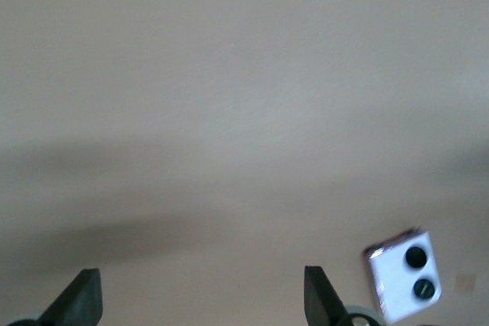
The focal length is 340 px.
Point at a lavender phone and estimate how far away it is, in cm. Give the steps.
Location: (405, 275)
Edge pixels: (394, 237), (414, 313)
Apparent span = sqrt((414 - 394)^2 + (313 - 237)^2) = 79 px
True span ≈ 9.3 cm
Depth = focal length * true span / apparent span = 340 * 9.3 / 79 = 40.0 cm
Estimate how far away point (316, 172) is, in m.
0.372
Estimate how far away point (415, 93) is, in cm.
39.3
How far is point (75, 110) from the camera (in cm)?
32.0
